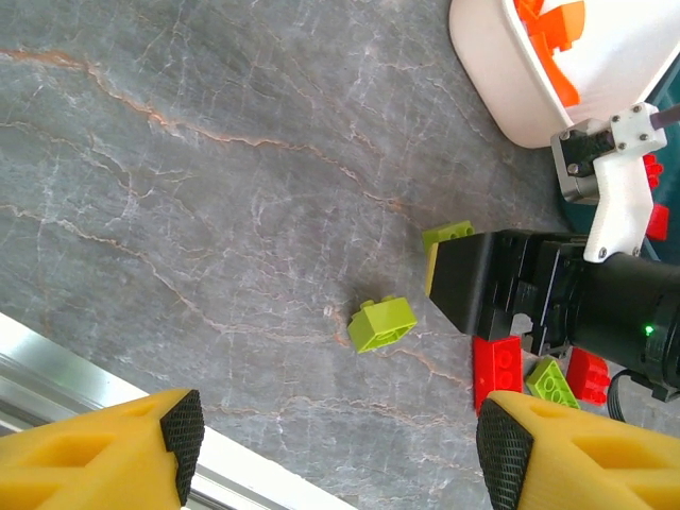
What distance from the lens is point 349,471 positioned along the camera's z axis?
0.925 ft

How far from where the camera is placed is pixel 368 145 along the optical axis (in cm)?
28.5

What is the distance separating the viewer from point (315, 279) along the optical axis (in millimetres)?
269

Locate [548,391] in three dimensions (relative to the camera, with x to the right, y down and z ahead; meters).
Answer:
(0.185, 0.117, 0.359)

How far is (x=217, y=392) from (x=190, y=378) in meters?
0.018

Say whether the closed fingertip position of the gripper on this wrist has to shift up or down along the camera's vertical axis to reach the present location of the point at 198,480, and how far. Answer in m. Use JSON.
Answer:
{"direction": "down", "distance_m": 0.093}

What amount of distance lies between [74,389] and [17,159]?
0.115 meters

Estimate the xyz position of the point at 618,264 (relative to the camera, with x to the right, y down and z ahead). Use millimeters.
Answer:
(138, 4, 200)

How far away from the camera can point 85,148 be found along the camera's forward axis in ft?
0.685

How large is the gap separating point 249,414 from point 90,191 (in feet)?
0.499

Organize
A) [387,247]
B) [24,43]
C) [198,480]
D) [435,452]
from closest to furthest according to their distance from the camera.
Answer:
1. [24,43]
2. [198,480]
3. [387,247]
4. [435,452]

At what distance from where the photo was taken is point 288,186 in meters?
0.259

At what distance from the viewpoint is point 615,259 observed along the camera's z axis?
0.666ft

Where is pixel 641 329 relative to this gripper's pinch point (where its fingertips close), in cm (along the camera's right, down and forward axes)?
(13.4, -0.2, 9.0)

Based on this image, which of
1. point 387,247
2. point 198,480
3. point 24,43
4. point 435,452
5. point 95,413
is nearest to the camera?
point 95,413

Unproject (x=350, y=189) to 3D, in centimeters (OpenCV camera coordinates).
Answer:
(1.0, -4.4, 27.9)

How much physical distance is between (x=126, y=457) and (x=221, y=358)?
18.4 centimetres

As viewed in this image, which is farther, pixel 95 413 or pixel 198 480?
pixel 198 480

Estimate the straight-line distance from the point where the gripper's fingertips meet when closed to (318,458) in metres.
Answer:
0.203

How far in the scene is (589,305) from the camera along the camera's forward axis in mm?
204

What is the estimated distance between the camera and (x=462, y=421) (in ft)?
1.079

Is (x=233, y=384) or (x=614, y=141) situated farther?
(x=233, y=384)

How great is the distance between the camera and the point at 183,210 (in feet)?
0.758

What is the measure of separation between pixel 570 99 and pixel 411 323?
0.224m

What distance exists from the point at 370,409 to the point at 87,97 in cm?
25.2

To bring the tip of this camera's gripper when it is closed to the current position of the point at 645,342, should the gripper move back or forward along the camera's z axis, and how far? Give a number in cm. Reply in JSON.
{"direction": "forward", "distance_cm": 8.8}

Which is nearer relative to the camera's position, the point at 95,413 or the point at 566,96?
the point at 95,413
